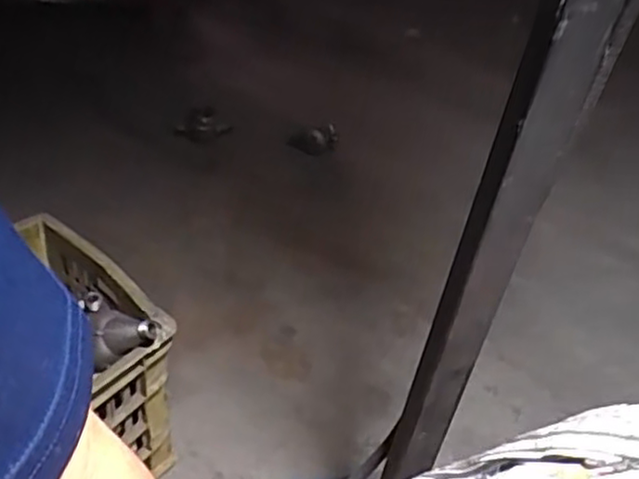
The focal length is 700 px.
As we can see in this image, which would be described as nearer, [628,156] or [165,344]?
[165,344]

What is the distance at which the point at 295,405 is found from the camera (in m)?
1.190

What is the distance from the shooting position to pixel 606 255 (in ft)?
4.725

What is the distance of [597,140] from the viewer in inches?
53.83

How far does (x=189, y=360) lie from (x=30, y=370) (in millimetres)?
994

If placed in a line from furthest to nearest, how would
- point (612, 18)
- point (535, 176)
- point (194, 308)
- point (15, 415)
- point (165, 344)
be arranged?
point (194, 308) → point (165, 344) → point (535, 176) → point (612, 18) → point (15, 415)

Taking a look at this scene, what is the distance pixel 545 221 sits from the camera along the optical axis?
1409 mm

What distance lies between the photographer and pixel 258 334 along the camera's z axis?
1.297 m

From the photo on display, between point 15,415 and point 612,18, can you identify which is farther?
point 612,18

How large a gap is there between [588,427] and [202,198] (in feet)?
4.042

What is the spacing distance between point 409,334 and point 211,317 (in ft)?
1.259

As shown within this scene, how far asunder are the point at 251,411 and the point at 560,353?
2.048 ft

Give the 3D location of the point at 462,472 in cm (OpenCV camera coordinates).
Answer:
(10.7, 17.5, 52.8)

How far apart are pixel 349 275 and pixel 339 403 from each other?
0.319m

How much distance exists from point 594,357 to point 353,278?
0.494 metres

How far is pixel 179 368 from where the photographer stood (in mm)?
1168

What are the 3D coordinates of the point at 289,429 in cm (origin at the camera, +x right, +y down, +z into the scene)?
(-5.0, 31.5, 115.8)

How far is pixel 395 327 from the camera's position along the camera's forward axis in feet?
4.308

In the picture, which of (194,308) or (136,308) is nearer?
(136,308)

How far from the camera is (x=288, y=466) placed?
108.9 centimetres

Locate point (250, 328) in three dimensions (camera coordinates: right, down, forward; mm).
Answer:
(-131, 168, 1318)

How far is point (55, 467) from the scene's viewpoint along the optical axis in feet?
0.735

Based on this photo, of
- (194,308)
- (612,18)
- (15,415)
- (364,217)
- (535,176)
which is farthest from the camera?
(364,217)
